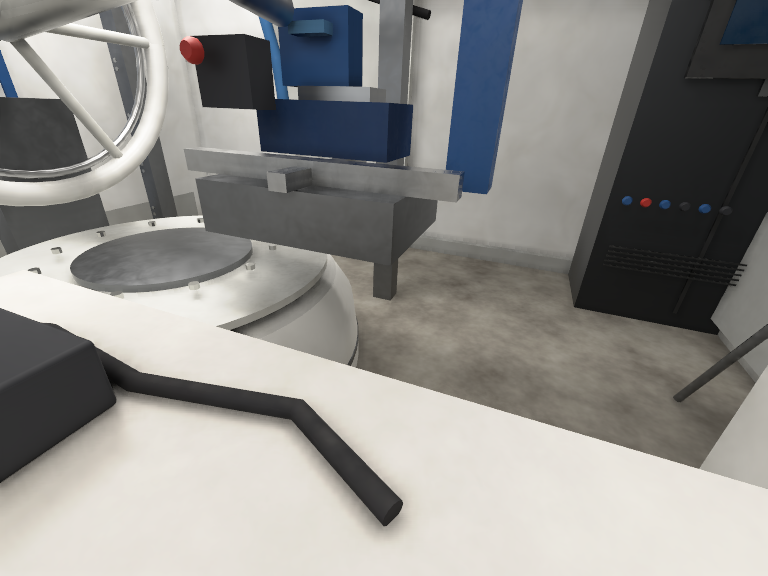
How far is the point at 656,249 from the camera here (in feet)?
6.894

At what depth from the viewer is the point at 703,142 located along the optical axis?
183.0 cm

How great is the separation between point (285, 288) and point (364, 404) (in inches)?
37.08

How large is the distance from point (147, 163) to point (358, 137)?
2.376 m

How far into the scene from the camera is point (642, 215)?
6.751 ft

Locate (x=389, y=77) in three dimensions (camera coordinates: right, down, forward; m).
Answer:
(0.029, -1.094, 1.841)

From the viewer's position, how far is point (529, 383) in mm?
1719

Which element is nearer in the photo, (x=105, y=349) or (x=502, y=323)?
(x=105, y=349)

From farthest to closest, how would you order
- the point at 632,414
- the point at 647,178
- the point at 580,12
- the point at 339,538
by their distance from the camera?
the point at 580,12 > the point at 647,178 > the point at 632,414 > the point at 339,538

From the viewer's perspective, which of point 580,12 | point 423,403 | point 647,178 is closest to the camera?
point 423,403

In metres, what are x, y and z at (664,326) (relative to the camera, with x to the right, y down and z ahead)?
(1.772, 0.243, 2.237)

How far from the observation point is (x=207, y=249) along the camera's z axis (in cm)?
157.1

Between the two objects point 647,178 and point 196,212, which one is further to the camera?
point 196,212

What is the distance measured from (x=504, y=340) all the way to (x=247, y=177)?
62.44 inches

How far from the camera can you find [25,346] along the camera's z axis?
1.421ft

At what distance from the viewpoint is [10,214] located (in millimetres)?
1694

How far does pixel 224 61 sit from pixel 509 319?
6.426 ft

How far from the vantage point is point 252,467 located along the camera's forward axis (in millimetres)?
420

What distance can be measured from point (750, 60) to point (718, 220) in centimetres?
75.2

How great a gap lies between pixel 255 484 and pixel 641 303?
2.573 metres

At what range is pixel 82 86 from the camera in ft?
9.062

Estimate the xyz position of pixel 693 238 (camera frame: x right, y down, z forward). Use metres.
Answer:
(1.759, -0.281, 2.013)

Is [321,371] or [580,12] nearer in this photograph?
[321,371]
